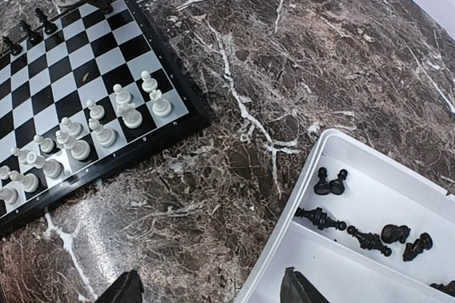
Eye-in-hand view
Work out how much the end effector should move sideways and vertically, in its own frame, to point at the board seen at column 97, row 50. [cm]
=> Aligning the claw with the board seen at column 97, row 50 in the end effector's frame takes 13.6 cm to the left and 6.4 cm up.
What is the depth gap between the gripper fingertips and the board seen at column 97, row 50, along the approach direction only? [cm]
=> I'd say 25.6 cm.
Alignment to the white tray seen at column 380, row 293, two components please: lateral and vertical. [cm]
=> The offset is 15.0 cm to the right and 10.9 cm down.
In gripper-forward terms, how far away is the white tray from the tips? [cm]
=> 5.1 cm more.
